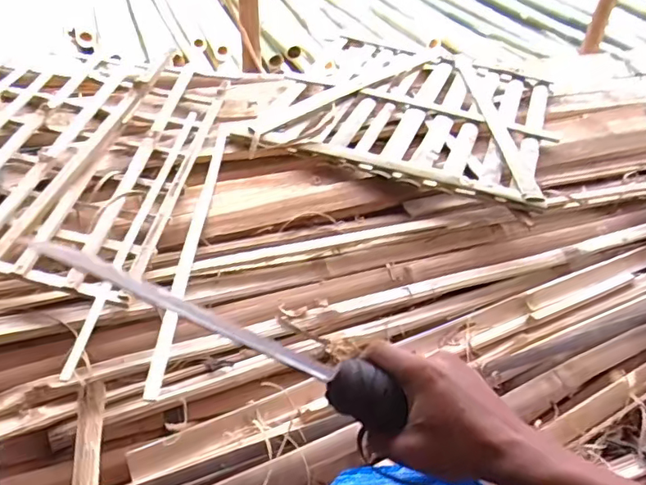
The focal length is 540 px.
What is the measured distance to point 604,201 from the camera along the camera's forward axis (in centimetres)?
86.2

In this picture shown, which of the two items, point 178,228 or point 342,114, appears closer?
point 178,228

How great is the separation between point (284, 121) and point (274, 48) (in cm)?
109.7

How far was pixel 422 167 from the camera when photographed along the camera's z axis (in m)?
0.803

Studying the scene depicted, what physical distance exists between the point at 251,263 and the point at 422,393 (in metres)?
0.394

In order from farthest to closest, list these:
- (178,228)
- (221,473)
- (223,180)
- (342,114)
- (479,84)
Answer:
(479,84)
(342,114)
(223,180)
(178,228)
(221,473)

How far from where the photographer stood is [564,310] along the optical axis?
74.2cm

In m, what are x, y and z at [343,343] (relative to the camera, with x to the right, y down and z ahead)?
(0.025, 0.123, 0.658)

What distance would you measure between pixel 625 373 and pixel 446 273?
25.2 cm

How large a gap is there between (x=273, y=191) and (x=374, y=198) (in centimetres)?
15.1

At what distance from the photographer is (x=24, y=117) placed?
0.823m

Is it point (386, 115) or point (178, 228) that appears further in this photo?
point (386, 115)

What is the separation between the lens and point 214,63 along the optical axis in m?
1.891

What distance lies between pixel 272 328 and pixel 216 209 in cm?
19.9

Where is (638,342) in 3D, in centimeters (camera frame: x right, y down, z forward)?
(40.9, 13.0, 71.0)

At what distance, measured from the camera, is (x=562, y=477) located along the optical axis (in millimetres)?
337

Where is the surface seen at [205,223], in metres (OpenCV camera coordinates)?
(-0.162, -0.027, 0.741)

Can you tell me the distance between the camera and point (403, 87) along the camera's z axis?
1020 millimetres

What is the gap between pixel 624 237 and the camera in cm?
82.1

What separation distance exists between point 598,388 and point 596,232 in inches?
9.63

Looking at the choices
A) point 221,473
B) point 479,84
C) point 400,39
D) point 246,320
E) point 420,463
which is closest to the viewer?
point 420,463

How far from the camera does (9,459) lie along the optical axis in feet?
1.864

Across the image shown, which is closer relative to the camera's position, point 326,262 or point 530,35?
point 326,262
